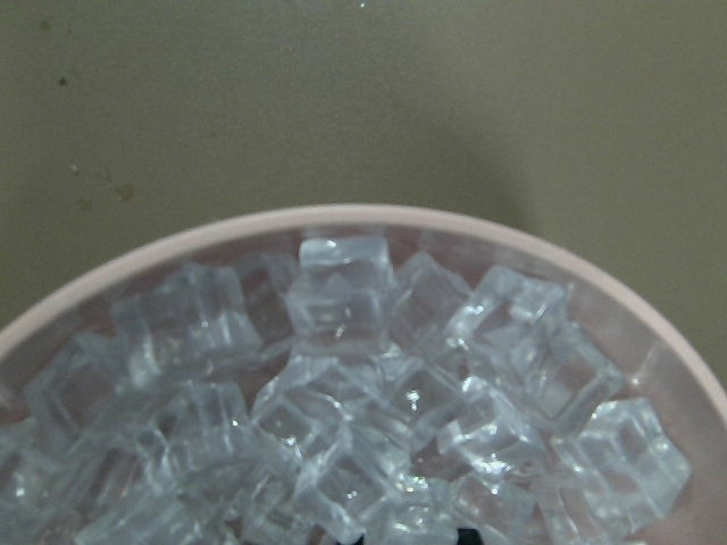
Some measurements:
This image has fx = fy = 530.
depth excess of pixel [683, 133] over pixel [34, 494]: 8.3 centimeters
